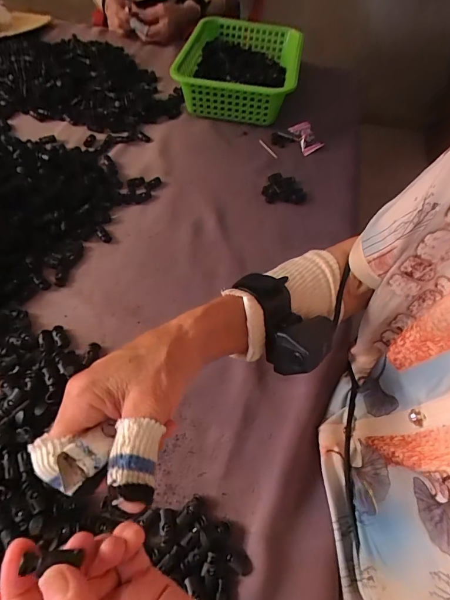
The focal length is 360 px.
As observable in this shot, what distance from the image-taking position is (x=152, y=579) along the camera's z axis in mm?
203

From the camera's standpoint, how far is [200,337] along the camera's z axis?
0.245 meters

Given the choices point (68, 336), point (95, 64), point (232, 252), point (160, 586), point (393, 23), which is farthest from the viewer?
point (393, 23)

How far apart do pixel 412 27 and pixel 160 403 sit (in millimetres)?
1632

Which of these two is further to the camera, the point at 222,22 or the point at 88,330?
the point at 222,22

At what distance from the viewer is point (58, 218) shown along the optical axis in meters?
0.479

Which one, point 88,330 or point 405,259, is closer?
point 405,259

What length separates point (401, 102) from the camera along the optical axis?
1411 millimetres

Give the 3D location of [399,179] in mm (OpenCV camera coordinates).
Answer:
(772, -532, 1589)

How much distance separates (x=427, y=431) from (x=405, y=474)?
1.82 inches

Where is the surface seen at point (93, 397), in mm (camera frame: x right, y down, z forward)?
(-74, 54, 201)

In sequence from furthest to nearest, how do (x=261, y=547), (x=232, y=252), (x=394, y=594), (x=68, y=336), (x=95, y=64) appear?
(x=95, y=64)
(x=232, y=252)
(x=68, y=336)
(x=261, y=547)
(x=394, y=594)

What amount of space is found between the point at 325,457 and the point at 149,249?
0.327m

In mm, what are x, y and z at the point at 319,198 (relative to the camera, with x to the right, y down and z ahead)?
(151, -161, 570)

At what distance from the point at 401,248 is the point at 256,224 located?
29.8 cm

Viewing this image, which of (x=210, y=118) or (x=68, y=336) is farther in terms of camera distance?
(x=210, y=118)

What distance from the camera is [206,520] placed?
31.0 centimetres

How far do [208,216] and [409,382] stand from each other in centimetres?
36.8

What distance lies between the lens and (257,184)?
591 mm

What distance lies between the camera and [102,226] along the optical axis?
493mm

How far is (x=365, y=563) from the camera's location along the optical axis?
11.47 inches

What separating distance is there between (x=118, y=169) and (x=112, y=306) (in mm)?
260

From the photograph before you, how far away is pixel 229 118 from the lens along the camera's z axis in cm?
67.6
